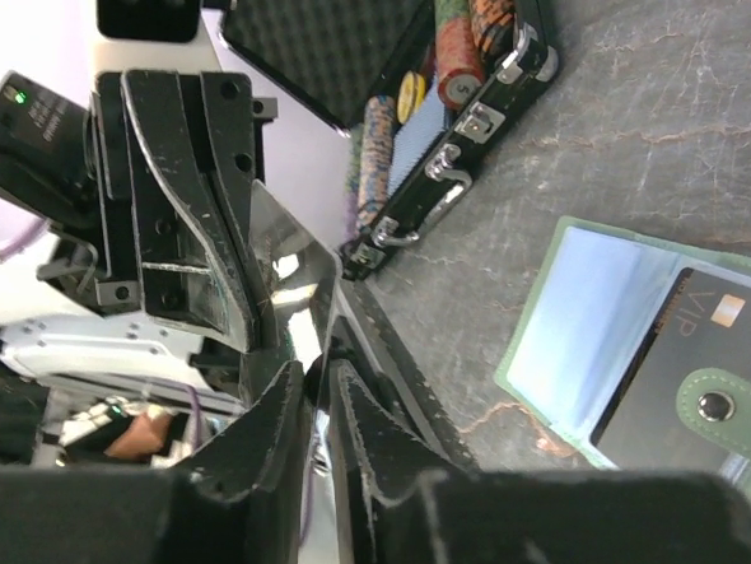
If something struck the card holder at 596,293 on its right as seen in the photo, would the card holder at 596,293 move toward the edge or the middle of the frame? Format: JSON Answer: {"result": "the middle"}
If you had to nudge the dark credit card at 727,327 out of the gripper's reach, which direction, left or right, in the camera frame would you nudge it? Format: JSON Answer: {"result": "right"}
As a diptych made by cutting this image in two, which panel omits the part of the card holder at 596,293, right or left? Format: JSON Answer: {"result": "left"}
